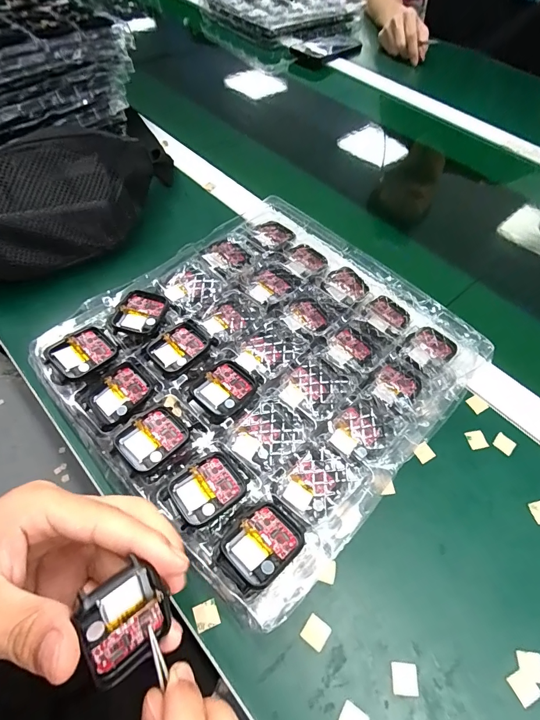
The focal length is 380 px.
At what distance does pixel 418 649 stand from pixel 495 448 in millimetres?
168

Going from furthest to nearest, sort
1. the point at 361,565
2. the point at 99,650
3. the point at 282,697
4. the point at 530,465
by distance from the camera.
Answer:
1. the point at 530,465
2. the point at 361,565
3. the point at 282,697
4. the point at 99,650

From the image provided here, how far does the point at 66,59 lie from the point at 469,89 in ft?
2.494

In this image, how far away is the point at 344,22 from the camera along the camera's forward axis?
33.28 inches

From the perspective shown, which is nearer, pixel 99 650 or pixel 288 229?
pixel 99 650

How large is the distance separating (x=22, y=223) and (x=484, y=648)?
49.9cm

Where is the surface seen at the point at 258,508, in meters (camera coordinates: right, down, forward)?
(-0.007, 0.093, 0.237)

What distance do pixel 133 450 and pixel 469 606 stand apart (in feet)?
0.831

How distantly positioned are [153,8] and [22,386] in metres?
1.185

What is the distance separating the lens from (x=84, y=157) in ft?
1.274

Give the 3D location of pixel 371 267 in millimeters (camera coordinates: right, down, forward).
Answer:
(99, -90, 369)

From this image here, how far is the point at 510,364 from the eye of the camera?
0.403 metres

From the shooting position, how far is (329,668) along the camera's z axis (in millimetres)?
239

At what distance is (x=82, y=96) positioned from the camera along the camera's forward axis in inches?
19.03

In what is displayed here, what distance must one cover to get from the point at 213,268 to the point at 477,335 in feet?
0.800

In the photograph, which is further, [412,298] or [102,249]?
[102,249]

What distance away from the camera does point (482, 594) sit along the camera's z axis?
0.264m

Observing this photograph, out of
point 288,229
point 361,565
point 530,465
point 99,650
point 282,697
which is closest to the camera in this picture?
point 99,650

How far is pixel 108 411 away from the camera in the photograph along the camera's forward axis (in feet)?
0.891

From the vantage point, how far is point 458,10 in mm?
909

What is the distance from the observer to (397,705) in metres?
0.231

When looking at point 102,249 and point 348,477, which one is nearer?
point 348,477

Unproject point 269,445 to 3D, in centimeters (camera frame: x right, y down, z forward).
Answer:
(-0.1, 6.1, 26.9)
